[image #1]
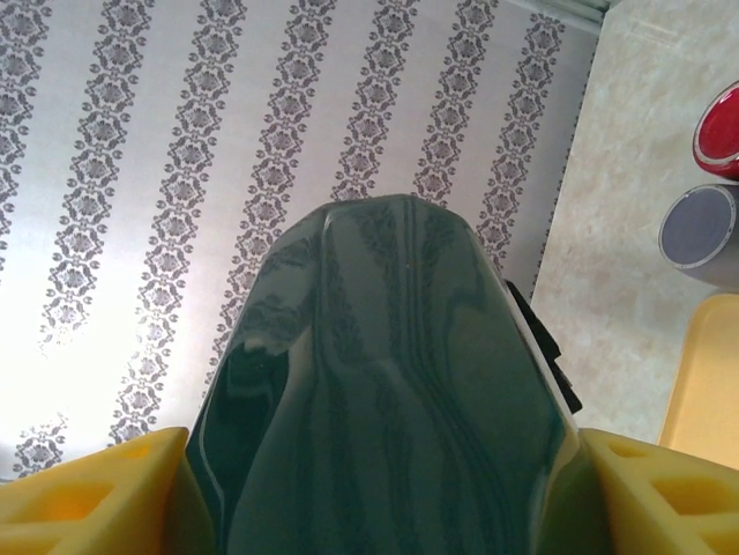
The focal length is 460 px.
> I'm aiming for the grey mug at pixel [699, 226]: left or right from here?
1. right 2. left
1
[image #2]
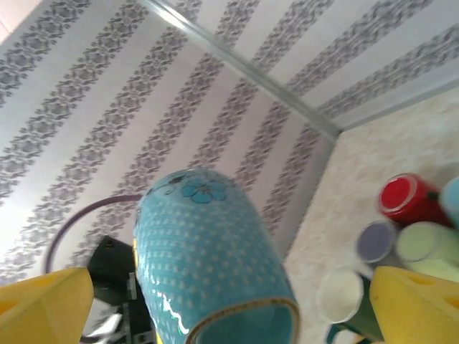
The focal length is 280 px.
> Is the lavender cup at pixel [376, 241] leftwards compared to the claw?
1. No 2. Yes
1
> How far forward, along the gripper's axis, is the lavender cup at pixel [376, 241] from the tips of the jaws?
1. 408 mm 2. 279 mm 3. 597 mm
2
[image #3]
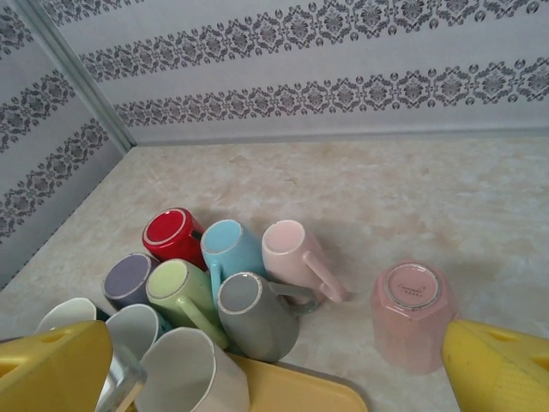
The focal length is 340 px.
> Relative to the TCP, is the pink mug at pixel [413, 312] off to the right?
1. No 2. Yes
2
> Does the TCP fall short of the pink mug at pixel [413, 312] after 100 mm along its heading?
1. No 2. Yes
2
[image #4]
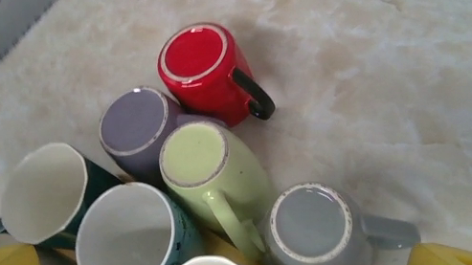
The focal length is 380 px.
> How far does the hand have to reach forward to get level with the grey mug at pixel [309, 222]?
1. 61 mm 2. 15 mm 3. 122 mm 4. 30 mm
3
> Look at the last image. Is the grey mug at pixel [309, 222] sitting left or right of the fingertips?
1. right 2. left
1
